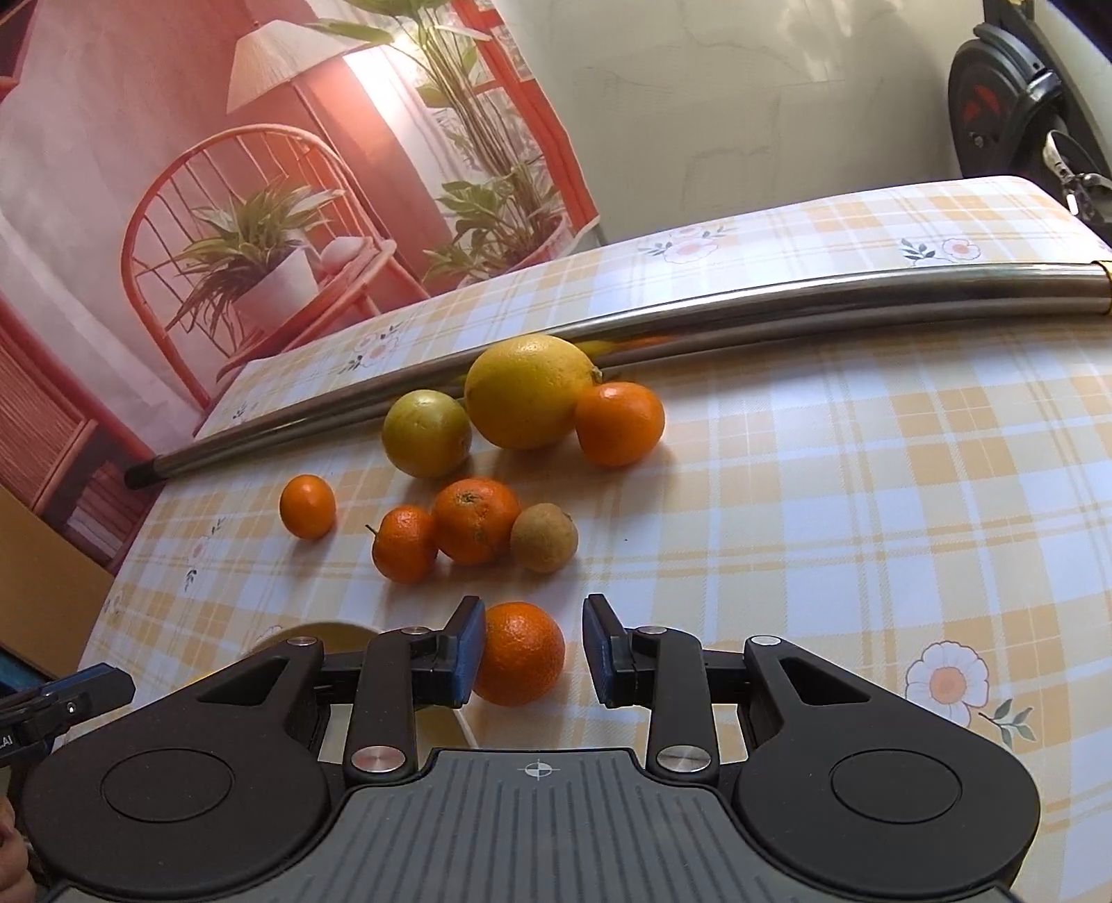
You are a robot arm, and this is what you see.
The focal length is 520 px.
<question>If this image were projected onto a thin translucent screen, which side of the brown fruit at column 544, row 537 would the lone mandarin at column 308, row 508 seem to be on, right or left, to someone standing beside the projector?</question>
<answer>Left.</answer>
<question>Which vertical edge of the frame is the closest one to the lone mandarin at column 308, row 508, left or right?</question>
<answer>Left.</answer>
